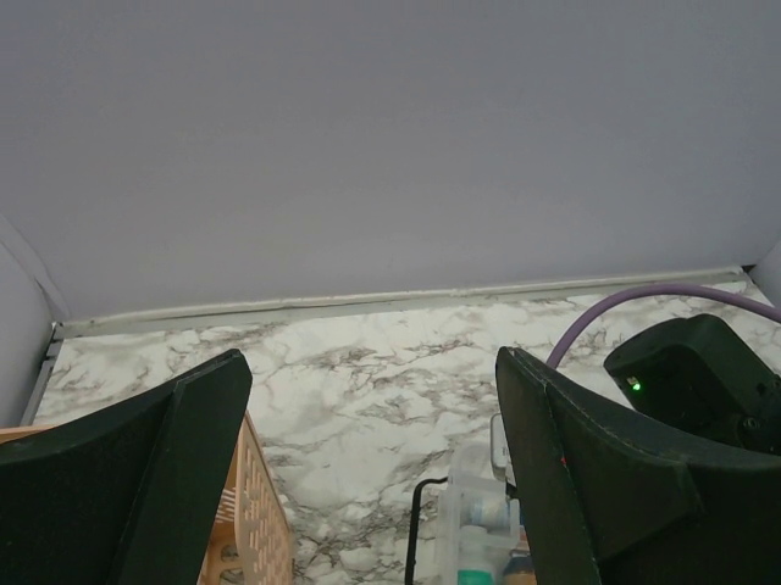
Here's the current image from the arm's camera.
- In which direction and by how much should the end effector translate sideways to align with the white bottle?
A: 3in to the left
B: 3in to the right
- B
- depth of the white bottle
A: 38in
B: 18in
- B
